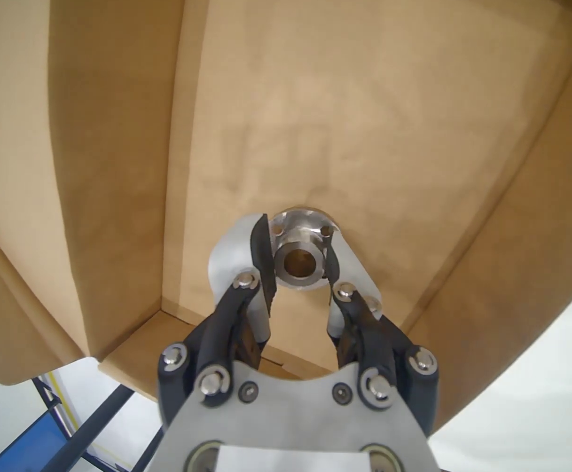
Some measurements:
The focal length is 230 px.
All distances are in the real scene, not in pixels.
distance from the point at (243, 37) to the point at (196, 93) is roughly 4.2 centimeters
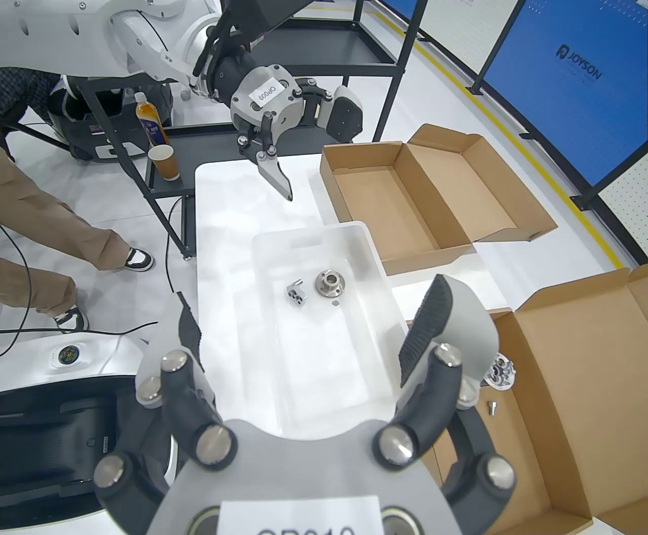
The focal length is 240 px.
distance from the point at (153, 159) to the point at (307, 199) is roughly 56.6 centimeters
